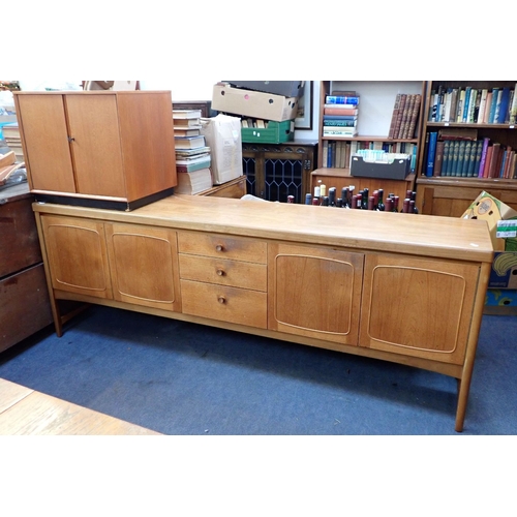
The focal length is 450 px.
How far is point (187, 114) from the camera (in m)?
2.316
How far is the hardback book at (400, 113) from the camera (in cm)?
378.9
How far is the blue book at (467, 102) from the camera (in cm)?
353.7
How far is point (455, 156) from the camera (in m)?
3.680
